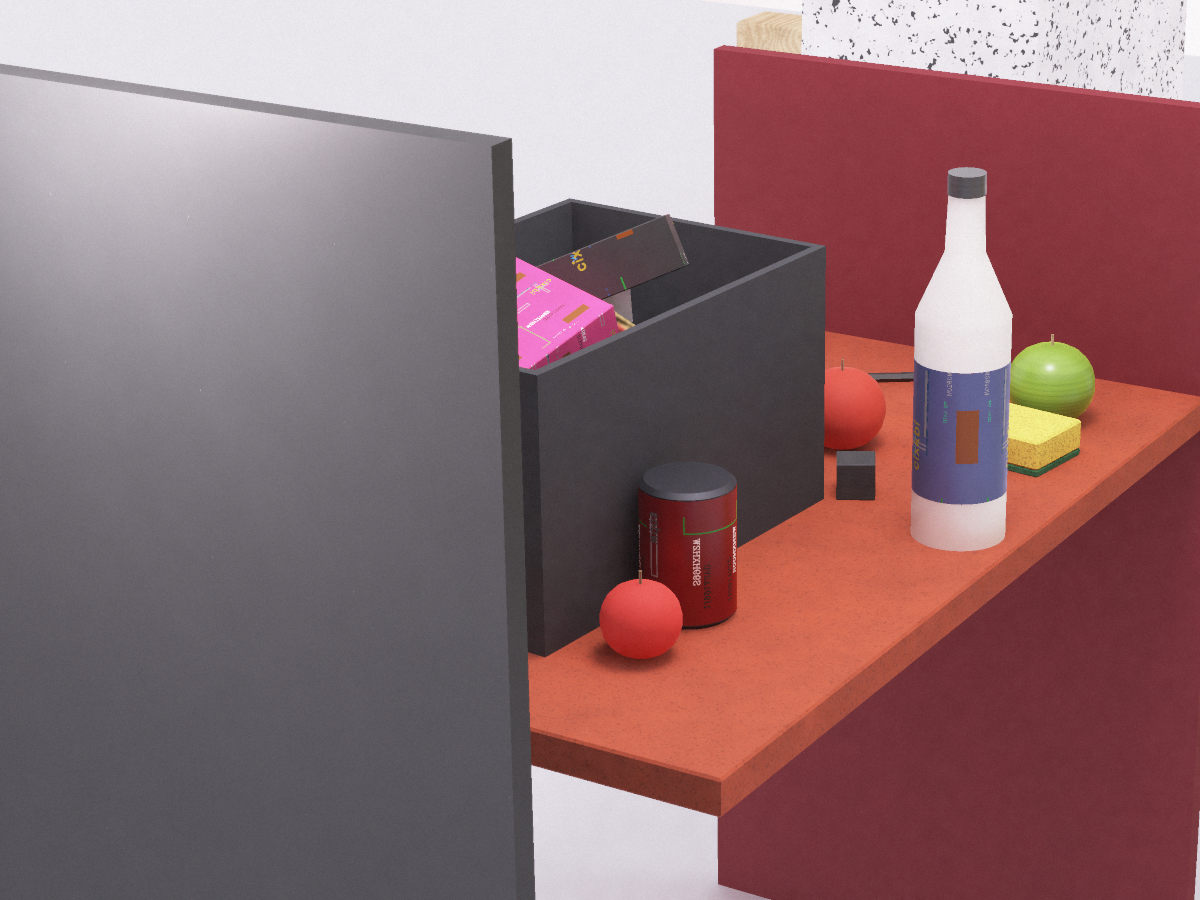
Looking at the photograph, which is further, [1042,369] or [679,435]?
[1042,369]

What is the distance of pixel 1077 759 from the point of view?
283.2cm

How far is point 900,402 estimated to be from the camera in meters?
2.641

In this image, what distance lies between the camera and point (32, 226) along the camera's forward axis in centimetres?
177.5

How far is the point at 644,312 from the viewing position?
2.469 m

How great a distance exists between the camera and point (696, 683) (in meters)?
2.093

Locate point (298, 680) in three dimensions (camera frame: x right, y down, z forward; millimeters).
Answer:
(-184, 141, 1773)

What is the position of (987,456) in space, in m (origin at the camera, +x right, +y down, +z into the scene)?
(0.305, 0.005, 2.288)

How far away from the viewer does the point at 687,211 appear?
5.573 meters

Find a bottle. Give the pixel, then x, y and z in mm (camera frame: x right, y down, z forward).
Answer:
(961, 385), at (282, -50, 2263)

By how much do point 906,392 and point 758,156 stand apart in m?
0.304

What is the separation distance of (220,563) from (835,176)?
1147mm

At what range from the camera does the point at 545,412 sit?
2.079 m

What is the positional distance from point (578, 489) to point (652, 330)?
0.444 ft

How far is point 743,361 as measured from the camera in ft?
7.478

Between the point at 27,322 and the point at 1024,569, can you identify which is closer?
the point at 27,322

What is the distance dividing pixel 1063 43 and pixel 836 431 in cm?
114.0
